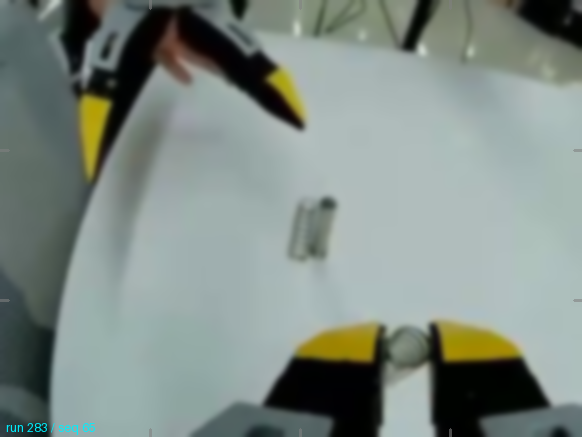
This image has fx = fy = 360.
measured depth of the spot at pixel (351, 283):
26.5 centimetres.
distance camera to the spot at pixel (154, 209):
29.2 centimetres.
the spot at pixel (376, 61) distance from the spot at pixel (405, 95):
9.3 centimetres.
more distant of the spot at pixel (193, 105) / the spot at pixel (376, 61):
The spot at pixel (376, 61).
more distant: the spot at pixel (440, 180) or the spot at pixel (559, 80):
The spot at pixel (559, 80).
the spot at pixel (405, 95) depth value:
43.6 centimetres.
